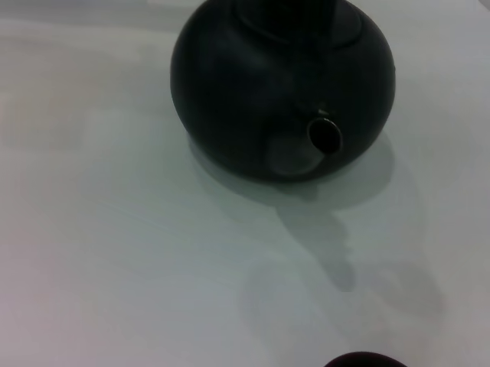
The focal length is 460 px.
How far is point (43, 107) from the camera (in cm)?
29.0
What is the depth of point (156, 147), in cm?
28.0
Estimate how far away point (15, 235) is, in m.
0.225
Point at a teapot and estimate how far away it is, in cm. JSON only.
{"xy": [283, 83], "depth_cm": 21.1}
